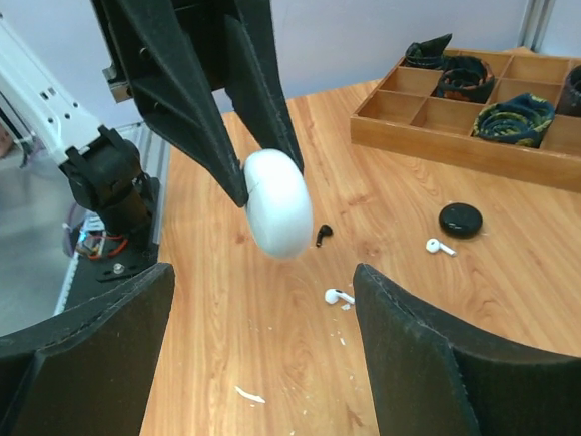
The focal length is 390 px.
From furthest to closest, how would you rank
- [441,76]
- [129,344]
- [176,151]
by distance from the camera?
1. [176,151]
2. [441,76]
3. [129,344]

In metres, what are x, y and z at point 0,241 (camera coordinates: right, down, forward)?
(-0.458, 0.036, 0.595)

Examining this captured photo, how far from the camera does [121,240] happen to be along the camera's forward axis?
1.769ft

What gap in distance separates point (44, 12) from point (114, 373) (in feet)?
2.453

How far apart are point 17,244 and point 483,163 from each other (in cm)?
69.4

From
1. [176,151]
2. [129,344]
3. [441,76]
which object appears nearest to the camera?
[129,344]

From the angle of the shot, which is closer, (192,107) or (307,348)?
(192,107)

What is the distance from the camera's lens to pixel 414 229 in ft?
1.609

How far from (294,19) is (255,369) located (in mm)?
593

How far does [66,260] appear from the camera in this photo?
54.4 cm

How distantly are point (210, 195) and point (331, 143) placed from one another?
21.3cm

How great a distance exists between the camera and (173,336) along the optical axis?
432 millimetres

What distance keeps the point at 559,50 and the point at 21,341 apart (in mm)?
925

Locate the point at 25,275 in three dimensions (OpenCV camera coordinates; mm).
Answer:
(-374, 81, 533)

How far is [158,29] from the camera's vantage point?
0.484 feet

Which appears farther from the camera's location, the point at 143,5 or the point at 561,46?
the point at 561,46

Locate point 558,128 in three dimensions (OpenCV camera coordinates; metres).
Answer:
(0.359, -0.119, 0.528)

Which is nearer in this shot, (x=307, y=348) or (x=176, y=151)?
(x=307, y=348)

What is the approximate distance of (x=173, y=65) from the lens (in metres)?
0.152

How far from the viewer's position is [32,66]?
412 mm

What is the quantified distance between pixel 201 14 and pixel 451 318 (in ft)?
0.541

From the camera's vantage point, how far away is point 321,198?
55.5cm

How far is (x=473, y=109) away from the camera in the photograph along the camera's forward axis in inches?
22.80
